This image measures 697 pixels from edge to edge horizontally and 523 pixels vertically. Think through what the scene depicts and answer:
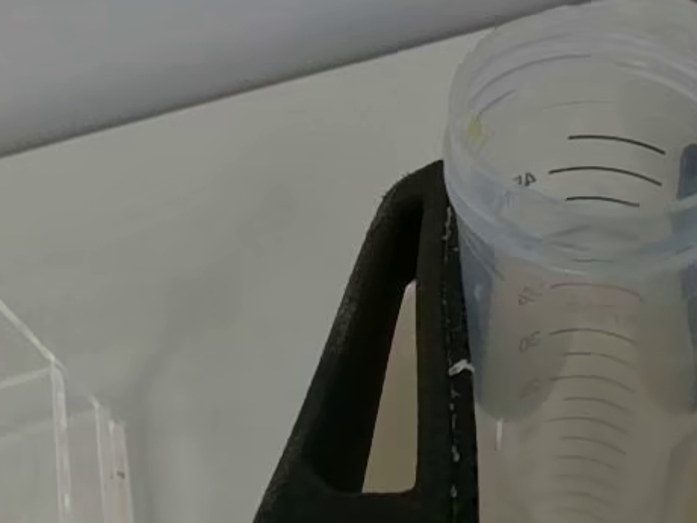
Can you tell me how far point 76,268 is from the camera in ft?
0.931

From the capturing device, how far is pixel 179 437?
0.249 meters

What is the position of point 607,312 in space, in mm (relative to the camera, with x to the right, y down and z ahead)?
(27, 5, 101)

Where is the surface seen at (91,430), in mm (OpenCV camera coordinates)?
(-60, 40, 248)

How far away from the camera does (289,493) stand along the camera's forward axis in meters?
0.085

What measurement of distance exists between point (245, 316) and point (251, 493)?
0.048 metres

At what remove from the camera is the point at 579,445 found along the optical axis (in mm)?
116

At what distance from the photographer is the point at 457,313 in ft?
0.353

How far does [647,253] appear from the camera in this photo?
0.314 ft

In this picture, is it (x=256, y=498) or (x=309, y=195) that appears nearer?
(x=256, y=498)

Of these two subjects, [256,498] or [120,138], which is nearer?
[256,498]

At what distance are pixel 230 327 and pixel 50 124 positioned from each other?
0.100 metres

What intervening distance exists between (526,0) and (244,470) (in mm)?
177

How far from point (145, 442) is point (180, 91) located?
119mm

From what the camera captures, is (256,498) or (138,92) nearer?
(256,498)

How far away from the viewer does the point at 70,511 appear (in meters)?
0.233

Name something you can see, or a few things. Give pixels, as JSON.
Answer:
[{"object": "empty clear test tube", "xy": [605, 174]}]

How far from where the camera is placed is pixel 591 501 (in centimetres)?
12.3
